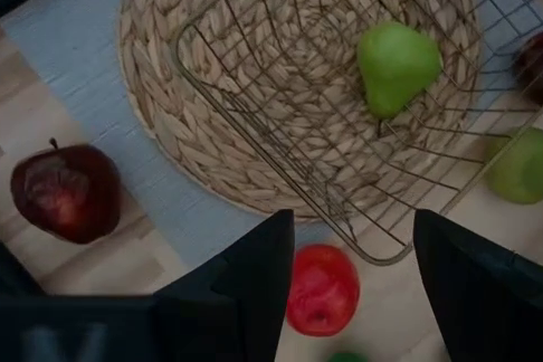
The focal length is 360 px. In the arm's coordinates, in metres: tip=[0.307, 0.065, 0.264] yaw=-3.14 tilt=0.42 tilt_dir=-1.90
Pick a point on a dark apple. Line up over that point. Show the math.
Dark apple: at (66, 188)
Going straight down, the gripper lands at: (299, 195)
Error right in the image: about -0.192 m
Error up in the image: about 0.008 m
Image right, in the arm's axes = (cos(yaw), sin(yaw)) = (cos(-3.14), sin(-3.14)) = (-1.000, -0.002)
Image up, in the arm's axes = (-sin(yaw), cos(yaw)) = (0.002, -1.000)
Move = error right * image right + error up * image up = -0.192 * (-1.000, -0.002) + 0.008 * (0.002, -1.000) = (0.192, -0.008) m
Goal = tip + move = (0.307, 0.065) + (0.192, -0.008) = (0.499, 0.057) m
Length of the move = sqrt(0.192^2 + (-0.008)^2) = 0.192 m
Already lined up (within 0.02 m)? 0.192 >= 0.02, so no
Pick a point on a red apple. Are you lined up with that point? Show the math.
Red apple: at (323, 288)
Going straight down, the gripper lands at: (299, 195)
Error right in the image: about 0.018 m
Error up in the image: about -0.081 m
Image right, in the arm's axes = (cos(yaw), sin(yaw)) = (cos(-3.14), sin(-3.14)) = (-1.000, -0.002)
Image up, in the arm's axes = (-sin(yaw), cos(yaw)) = (0.002, -1.000)
Move = error right * image right + error up * image up = 0.018 * (-1.000, -0.002) + (-0.081) * (0.002, -1.000) = (-0.018, 0.081) m
Goal = tip + move = (0.307, 0.065) + (-0.018, 0.081) = (0.289, 0.146) m
Length of the move = sqrt((-0.018)^2 + 0.081^2) = 0.083 m
Lined up (within 0.02 m)? 0.083 >= 0.02, so no
